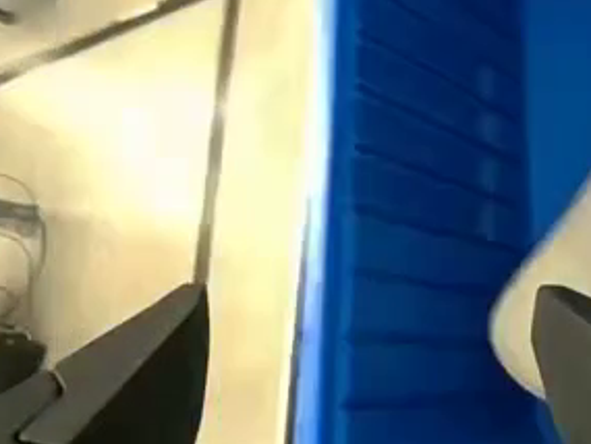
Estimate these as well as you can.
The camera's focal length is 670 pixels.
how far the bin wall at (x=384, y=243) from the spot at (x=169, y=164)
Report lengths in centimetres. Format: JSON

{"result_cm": 219.0}

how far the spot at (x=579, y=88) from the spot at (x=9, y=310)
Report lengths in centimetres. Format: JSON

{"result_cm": 313.2}

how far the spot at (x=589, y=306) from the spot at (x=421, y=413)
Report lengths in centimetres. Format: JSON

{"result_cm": 27.4}

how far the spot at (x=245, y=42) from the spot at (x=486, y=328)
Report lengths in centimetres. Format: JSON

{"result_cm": 202.0}

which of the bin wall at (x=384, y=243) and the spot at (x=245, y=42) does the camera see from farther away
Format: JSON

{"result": "spot at (x=245, y=42)"}

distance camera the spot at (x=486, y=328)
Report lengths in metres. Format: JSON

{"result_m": 0.407}

